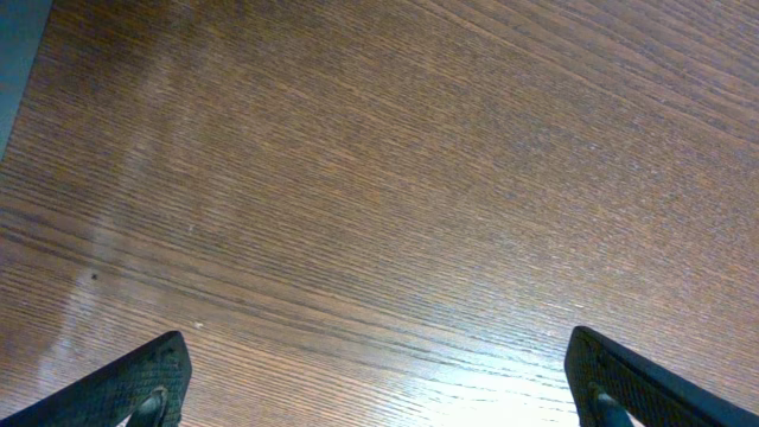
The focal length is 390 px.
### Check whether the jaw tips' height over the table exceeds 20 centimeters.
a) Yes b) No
b

